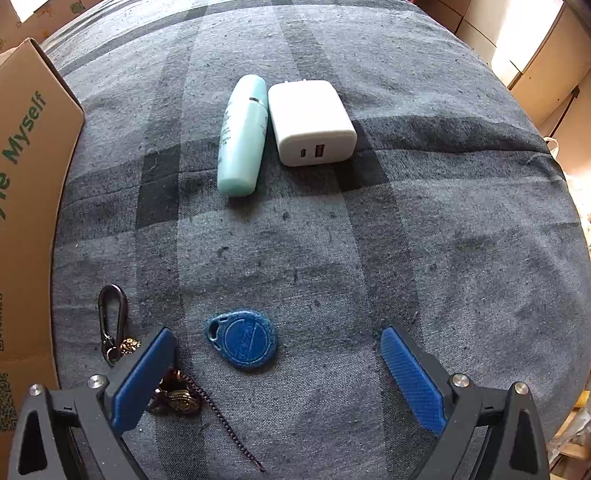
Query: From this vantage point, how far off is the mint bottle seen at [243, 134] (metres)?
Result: 0.122
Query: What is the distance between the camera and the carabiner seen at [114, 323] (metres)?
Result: 0.106
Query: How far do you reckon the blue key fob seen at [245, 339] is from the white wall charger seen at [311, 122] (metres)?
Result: 0.111
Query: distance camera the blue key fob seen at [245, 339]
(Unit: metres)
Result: 0.104
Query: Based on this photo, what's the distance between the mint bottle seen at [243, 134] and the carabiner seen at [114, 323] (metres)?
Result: 0.124
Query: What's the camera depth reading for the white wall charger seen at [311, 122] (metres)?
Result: 0.122
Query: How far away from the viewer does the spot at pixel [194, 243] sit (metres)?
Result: 0.120
